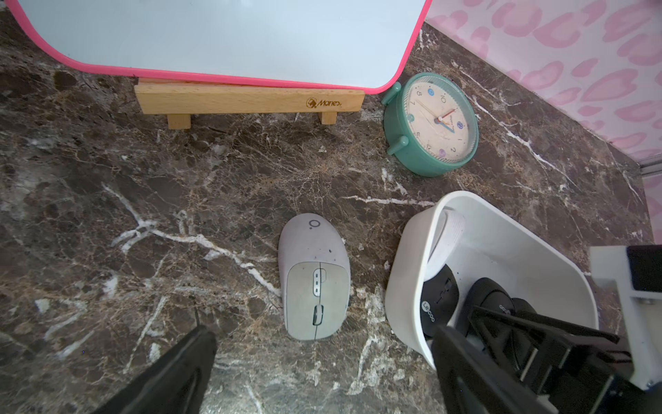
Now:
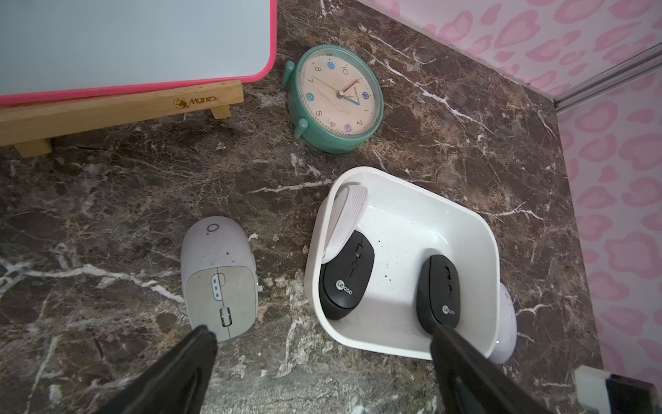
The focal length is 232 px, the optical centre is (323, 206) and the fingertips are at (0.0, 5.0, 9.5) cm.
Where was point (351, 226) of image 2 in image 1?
[450, 250]
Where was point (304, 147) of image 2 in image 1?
[395, 165]
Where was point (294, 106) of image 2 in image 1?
[394, 123]
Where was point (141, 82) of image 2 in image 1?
[286, 78]
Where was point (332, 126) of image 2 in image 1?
[429, 148]
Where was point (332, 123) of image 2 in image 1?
[429, 145]
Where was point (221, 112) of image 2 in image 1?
[330, 118]
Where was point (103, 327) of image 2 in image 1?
[203, 298]
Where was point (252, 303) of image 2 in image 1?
[343, 306]
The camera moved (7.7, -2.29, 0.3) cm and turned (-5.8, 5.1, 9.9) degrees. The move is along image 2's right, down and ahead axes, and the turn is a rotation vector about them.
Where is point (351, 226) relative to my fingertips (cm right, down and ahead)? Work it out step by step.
Same point in image 1: (450, 250)
Lens distortion: small
With the camera's turn undone = (450, 250) rotated by (5.8, -5.1, -9.9) degrees = (427, 205)
Shift in x = 427 - 351 = 76 px
Pixels from centre = 427 - 323 = 104 px
Depth = (focal length × move right - pixels from centre × move ahead) / shift = (232 × 7.7 - 104 × 0.3) / 76 = (1786.4 - 31.2) / 76 = 1755.2 / 76 = 23.1 cm
Right of the camera = (x - centre x) × depth / focal length = (351 - 323) × 23.1 / 232 = 2.8 cm
Down from the camera = (y - centre y) × depth / focal length = (226 - 206) × 23.1 / 232 = 2.0 cm
Offset = (right, down, depth) - fingertips = (2.8, 2.0, 23.1) - (0.0, 5.0, 9.5) = (2.8, -3.0, 13.6) cm
Between the fingers? no
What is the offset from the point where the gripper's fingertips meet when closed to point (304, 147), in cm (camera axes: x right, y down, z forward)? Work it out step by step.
Same point in image 1: (395, 165)
Lens distortion: small
With the camera's turn undone = (395, 165) rotated by (5.8, -5.1, -9.9) degrees = (364, 131)
Shift in x = 364 - 304 = 60 px
Pixels from centre = 364 - 323 = 41 px
Depth = (focal length × move right - pixels from centre × move ahead) / shift = (232 × 7.7 - 41 × 0.3) / 60 = (1786.4 - 12.3) / 60 = 1774.1 / 60 = 29.6 cm
Right of the camera ≈ -2.4 cm
Down from the camera ≈ -7.0 cm
Offset = (right, down, depth) - fingertips = (-2.4, -7.0, 29.6) - (0.0, 5.0, 9.5) = (-2.4, -12.0, 20.1) cm
Between the fingers? no
